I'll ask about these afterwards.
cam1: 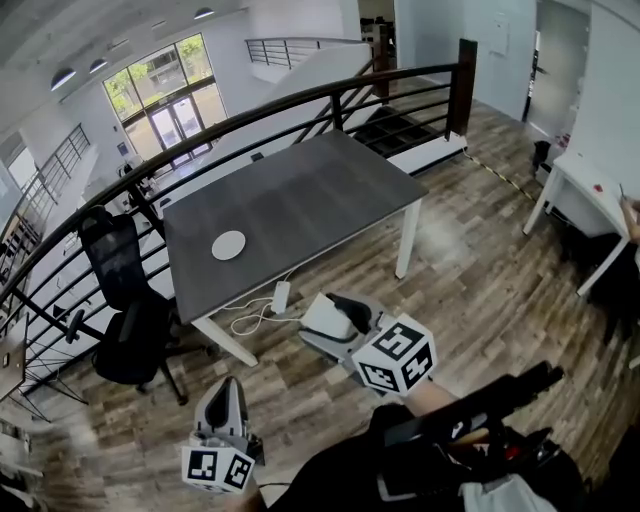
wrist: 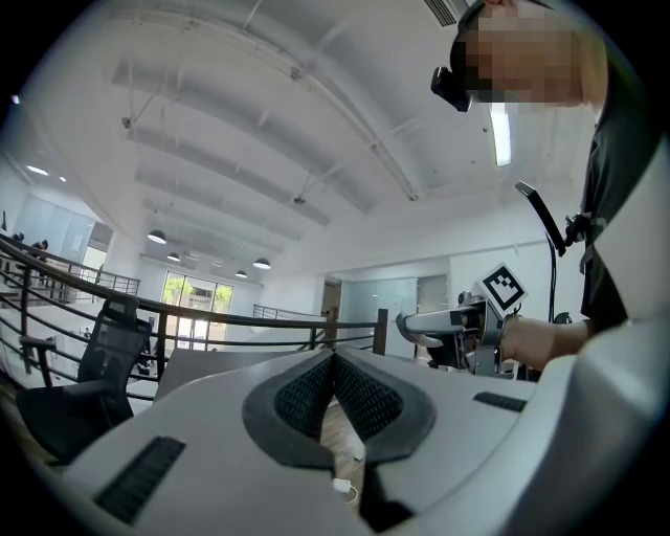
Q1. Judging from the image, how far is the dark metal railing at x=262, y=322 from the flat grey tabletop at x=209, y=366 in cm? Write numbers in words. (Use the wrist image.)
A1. Sixty-seven centimetres.

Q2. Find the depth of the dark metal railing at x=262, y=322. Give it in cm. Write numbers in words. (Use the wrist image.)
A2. One hundred thirty-six centimetres.

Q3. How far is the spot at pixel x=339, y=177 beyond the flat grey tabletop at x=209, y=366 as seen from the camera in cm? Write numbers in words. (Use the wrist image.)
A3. Two hundred twenty-seven centimetres.

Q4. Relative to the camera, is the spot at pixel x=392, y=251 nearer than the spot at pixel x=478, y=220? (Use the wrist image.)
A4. No.

